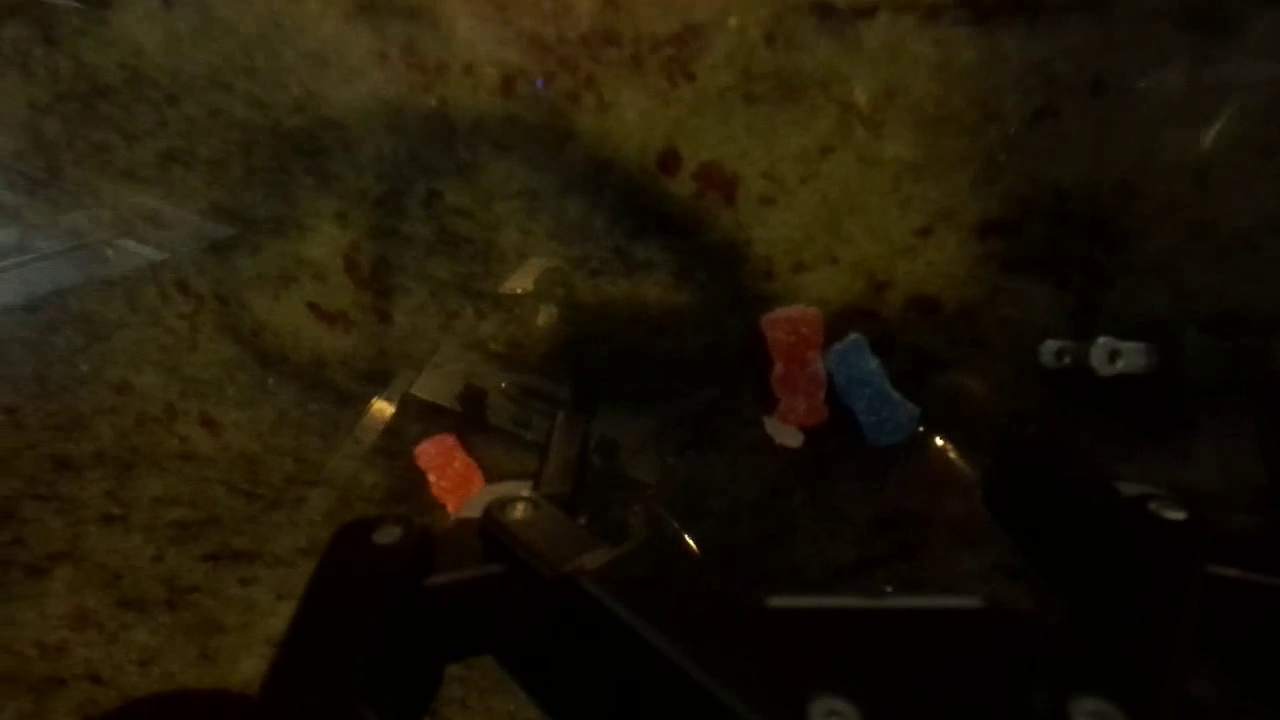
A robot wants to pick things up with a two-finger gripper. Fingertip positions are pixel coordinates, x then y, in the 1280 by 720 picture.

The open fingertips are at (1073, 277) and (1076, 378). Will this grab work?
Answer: Yes

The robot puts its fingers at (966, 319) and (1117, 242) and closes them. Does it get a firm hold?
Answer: No

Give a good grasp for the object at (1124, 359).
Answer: [[1068, 262], [1068, 393]]

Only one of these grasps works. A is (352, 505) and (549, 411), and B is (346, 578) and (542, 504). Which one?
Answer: A

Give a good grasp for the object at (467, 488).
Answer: [[394, 495], [508, 430]]

